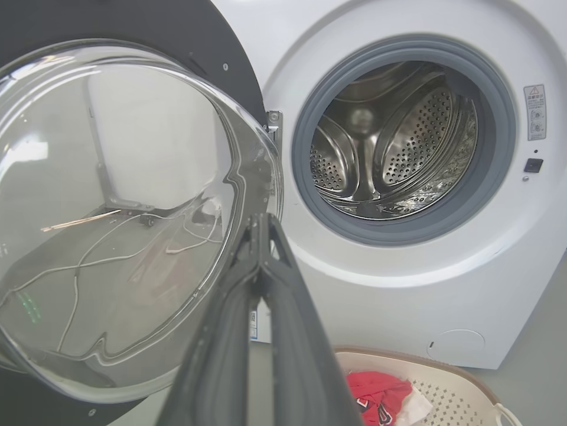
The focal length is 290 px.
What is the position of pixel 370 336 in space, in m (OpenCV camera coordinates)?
(0.183, 0.263, 0.635)

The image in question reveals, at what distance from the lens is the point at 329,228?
21.79 inches

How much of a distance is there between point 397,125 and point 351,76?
436 mm

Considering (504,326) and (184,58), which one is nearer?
(184,58)

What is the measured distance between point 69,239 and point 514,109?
585 millimetres

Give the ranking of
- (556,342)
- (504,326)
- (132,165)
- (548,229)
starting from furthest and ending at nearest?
(556,342) → (504,326) → (548,229) → (132,165)

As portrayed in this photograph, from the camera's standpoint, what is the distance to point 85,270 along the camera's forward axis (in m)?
0.243

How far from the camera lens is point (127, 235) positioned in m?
0.269

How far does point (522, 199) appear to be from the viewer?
19.12 inches

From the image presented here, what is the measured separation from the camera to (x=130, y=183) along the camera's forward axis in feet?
0.845

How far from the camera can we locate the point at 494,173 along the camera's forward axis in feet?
1.555

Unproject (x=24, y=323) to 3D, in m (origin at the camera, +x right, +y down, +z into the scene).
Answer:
(-0.196, 0.084, 0.204)

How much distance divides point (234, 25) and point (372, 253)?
1.468ft

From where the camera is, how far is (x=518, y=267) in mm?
524

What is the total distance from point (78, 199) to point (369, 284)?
50.4 cm

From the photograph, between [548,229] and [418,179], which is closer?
[548,229]

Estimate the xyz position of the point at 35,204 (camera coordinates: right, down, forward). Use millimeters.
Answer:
(-183, -6, 199)

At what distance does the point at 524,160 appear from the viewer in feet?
1.508

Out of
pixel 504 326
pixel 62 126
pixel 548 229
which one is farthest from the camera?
pixel 504 326

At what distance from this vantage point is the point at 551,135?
437mm

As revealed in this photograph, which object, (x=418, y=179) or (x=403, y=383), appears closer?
(x=403, y=383)

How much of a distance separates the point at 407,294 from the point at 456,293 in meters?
0.087

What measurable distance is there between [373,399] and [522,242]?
363 millimetres
